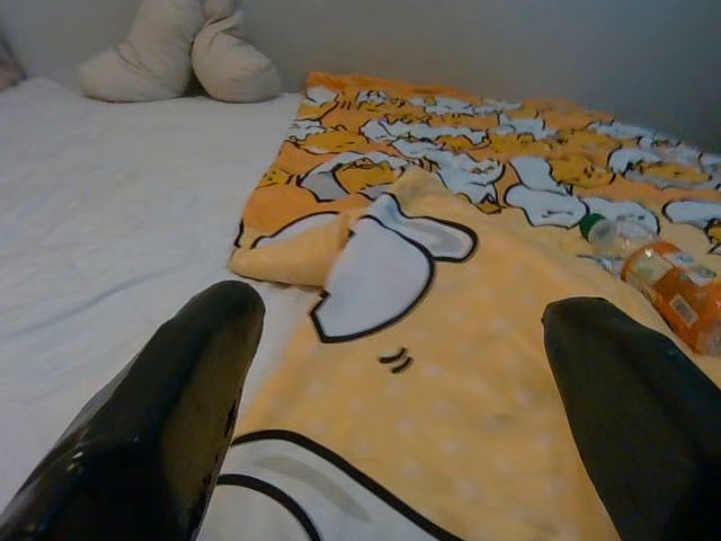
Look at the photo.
Could you check if the point at x=247, y=120 is closer to the camera than 2400 mm? True or false?
true
Less than 150 mm between the lens and the point at x=656, y=342? True or false?
true
Range to the point at x=482, y=356? In millimeters, please.
approximately 300 mm
the depth at the point at x=206, y=354? In millimeters, please.
approximately 72 mm
In this photo, does the point at x=516, y=167 lie less than 400 mm from the point the shot was taken from? True or false?
false
